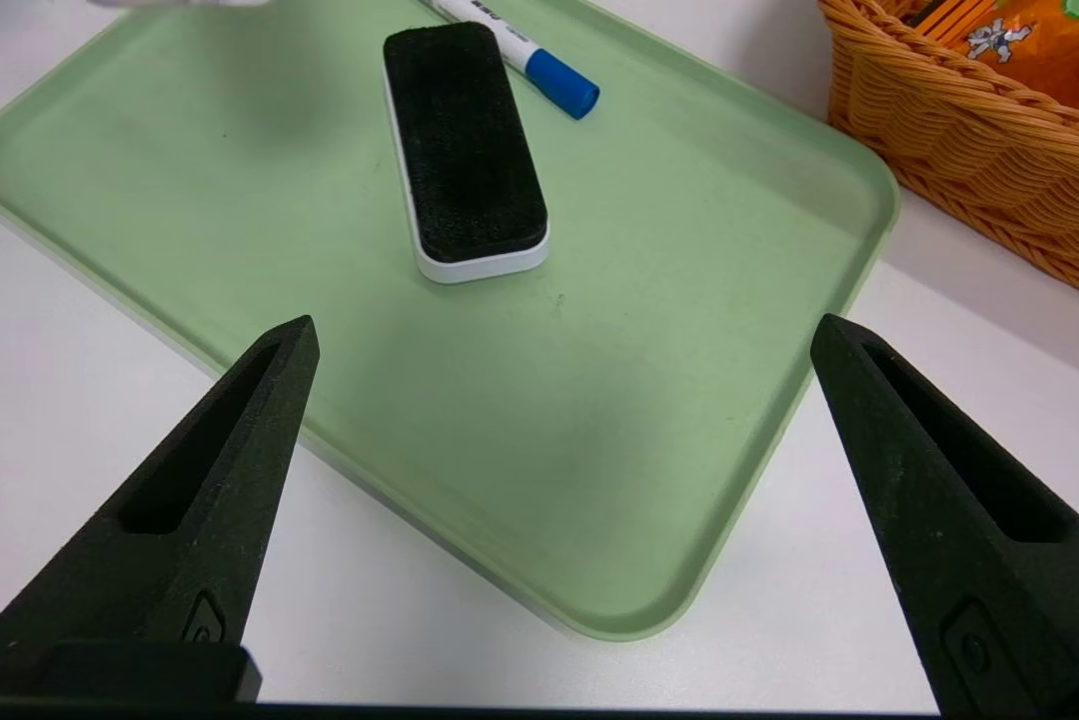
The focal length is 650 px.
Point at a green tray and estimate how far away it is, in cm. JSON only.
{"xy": [661, 399], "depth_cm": 27.7}
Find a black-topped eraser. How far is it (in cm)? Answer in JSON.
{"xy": [465, 140], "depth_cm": 28.3}
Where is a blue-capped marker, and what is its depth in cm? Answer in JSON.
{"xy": [527, 54], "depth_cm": 32.6}
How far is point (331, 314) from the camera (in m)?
0.287
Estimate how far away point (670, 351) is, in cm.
28.5
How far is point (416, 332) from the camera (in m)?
0.285
